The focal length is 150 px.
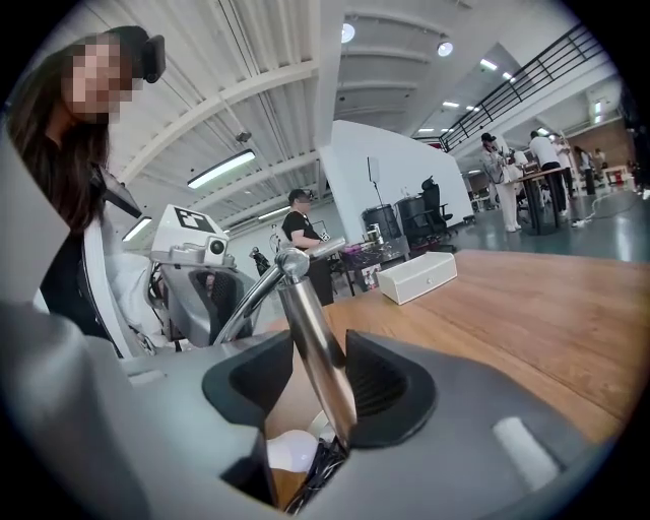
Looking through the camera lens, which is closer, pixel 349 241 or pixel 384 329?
pixel 384 329

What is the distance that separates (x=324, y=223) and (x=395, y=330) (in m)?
4.798

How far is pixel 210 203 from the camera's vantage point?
2.960 metres

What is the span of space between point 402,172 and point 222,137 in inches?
139.20

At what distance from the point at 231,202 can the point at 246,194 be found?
51.5cm

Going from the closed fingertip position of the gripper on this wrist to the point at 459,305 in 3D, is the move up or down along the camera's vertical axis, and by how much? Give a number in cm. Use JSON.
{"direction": "down", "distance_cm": 7.0}

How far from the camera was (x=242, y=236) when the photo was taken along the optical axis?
456.4 centimetres

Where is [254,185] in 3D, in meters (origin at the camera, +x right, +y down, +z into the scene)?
(-1.561, -1.654, 3.184)

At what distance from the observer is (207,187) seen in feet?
8.598

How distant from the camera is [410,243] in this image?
2.747 metres

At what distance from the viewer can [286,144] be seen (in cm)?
239.0

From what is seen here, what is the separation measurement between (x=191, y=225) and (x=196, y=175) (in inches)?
125.66

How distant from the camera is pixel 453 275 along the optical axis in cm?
42.9

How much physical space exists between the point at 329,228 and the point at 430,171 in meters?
3.389

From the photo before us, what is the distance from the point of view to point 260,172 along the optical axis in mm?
2910

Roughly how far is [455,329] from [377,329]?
18.7cm

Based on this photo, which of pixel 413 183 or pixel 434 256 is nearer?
pixel 434 256

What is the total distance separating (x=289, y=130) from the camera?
204.4 centimetres

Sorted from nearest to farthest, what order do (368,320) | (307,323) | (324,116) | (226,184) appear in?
(307,323) < (368,320) < (324,116) < (226,184)

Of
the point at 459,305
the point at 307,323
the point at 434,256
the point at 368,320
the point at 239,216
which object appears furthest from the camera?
the point at 239,216

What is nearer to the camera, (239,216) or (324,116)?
(324,116)

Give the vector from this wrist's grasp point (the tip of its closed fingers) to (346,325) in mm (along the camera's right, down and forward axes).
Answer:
(81, 154, 331)

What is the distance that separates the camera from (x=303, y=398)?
235mm

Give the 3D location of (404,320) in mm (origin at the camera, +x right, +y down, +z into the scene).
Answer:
(215, 165, 355)

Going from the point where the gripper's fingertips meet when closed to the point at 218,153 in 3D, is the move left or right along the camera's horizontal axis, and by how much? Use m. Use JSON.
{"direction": "left", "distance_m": 1.643}

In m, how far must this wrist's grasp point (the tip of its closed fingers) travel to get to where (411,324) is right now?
0.338

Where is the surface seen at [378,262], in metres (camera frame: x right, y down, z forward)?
(0.456, 0.045, 1.204)
